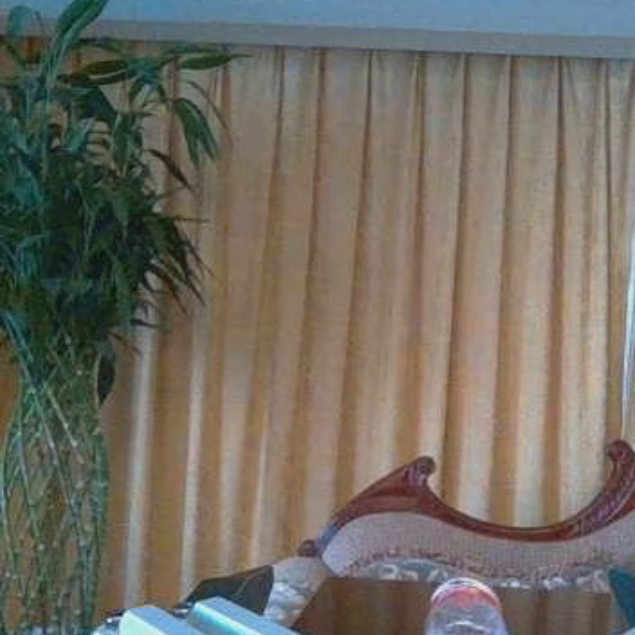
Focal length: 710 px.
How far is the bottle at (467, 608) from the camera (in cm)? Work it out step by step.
Physical size ≈ 5.7 cm
Edges: (430, 608), (500, 608)
Apparent size = 500 − 430 = 70 px
Depth = focal length × physical size ÷ apparent size = 710 × 5.7 ÷ 70 = 57.8 cm
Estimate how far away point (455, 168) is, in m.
2.568
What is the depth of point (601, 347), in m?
2.518
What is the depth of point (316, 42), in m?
2.542
